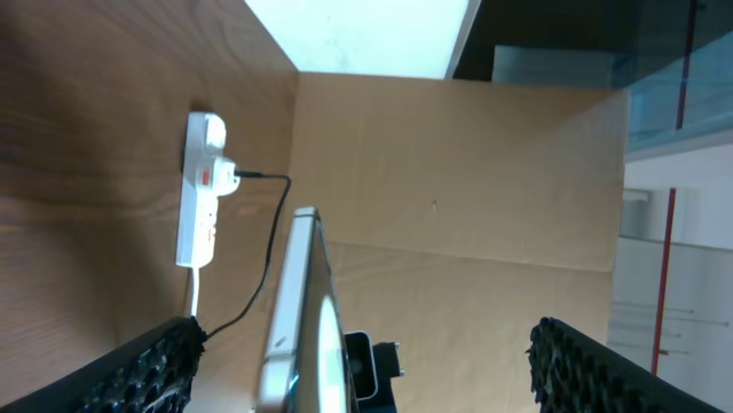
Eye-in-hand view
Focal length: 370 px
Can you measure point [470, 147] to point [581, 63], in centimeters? It comes to 30.9 cm.
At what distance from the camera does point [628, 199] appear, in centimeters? It's 276.9 cm away.
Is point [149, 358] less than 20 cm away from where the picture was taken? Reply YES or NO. YES
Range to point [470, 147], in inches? 33.8 in from the camera.
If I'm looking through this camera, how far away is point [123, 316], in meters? Maybe 0.404 m.
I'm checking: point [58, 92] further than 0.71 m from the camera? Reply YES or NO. NO
